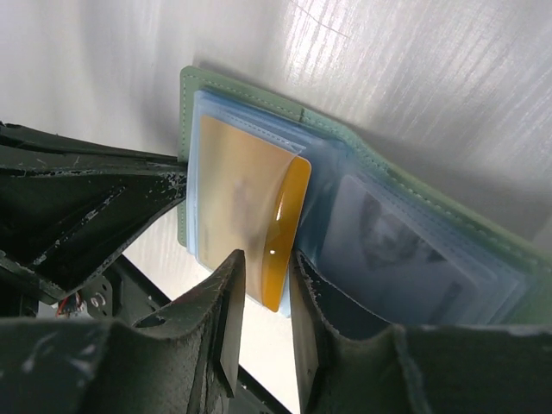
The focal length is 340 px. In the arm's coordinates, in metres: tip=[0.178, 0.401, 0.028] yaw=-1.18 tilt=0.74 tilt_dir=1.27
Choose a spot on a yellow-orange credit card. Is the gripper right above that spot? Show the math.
Yellow-orange credit card: at (250, 207)
Going straight down, the gripper lands at: (267, 255)
Gap right in the picture ≈ -0.007 m
Gap up in the picture ≈ 0.021 m
Picture right, in the arm's axes = (cos(yaw), sin(yaw)) = (cos(-1.18), sin(-1.18)) = (0.381, -0.925)
Picture up, in the arm's axes = (-sin(yaw), cos(yaw)) = (0.925, 0.381)
Move = gap right · picture right + gap up · picture up = -0.007 · (0.381, -0.925) + 0.021 · (0.925, 0.381) = (0.017, 0.014) m
New position = tip + move = (0.178, 0.401) + (0.017, 0.014) = (0.195, 0.415) m
Length of the move = √(0.017² + 0.014²) = 0.022 m
Lined up (within 0.02 m)? 0.022 ≥ 0.02, so no
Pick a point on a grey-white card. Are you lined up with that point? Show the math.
Grey-white card: at (388, 237)
Going straight down, the gripper lands at: (267, 255)
Gap right in the picture ≈ 0.049 m
Gap up in the picture ≈ 0.023 m
Picture right, in the arm's axes = (cos(yaw), sin(yaw)) = (cos(-1.18), sin(-1.18)) = (0.381, -0.925)
Picture up, in the arm's axes = (-sin(yaw), cos(yaw)) = (0.925, 0.381)
Move = gap right · picture right + gap up · picture up = 0.049 · (0.381, -0.925) + 0.023 · (0.925, 0.381) = (0.040, -0.037) m
New position = tip + move = (0.178, 0.401) + (0.040, -0.037) = (0.218, 0.364) m
Length of the move = √(0.040² + (-0.037)²) = 0.054 m
Lined up (within 0.02 m)? 0.054 ≥ 0.02, so no
